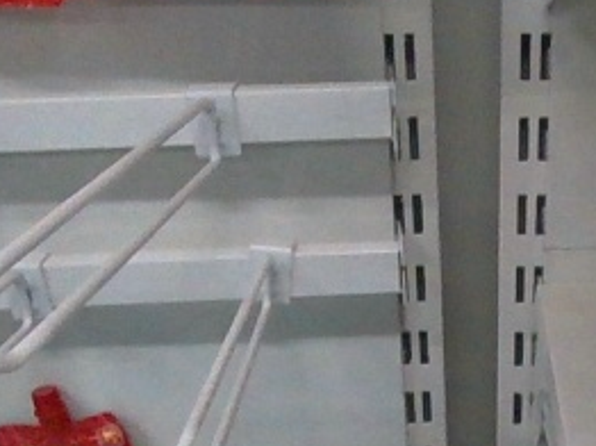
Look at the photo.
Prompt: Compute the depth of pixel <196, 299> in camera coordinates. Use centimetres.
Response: About 57.5 centimetres.

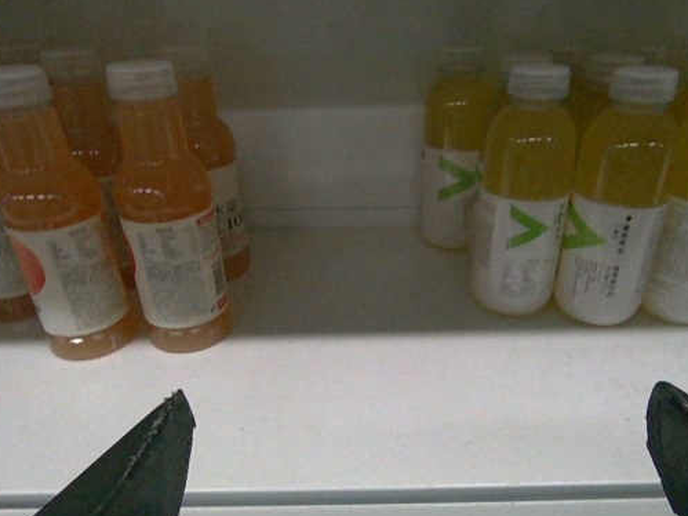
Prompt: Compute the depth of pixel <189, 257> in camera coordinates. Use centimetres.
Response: About 37.8 centimetres.

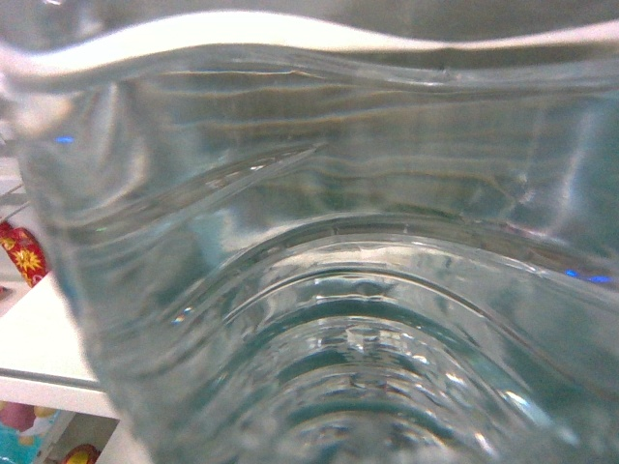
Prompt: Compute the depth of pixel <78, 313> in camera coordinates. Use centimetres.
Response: About 24.2 centimetres.

